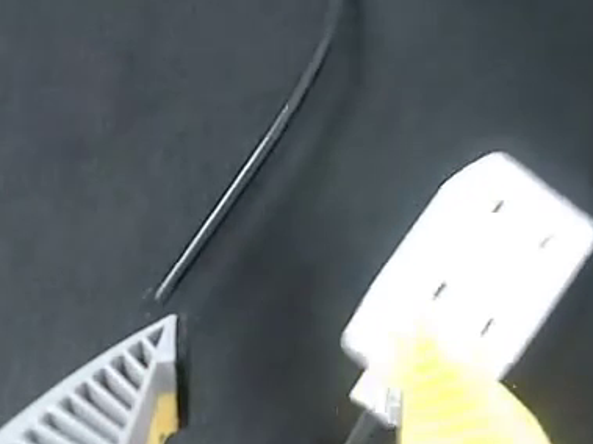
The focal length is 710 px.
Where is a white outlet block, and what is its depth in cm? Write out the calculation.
Pixel: (496, 246)
Edges: (405, 239), (535, 331)
Size in pixels = √((535 − 405)² + (331 − 239)²) = 159 px
Actual size ≈ 3.1 cm
Depth = focal length × actual size ÷ size in pixels = 710 × 3.1 ÷ 159 = 13.8 cm
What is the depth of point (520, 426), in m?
0.095
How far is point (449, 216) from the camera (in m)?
0.147
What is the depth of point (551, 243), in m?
0.145
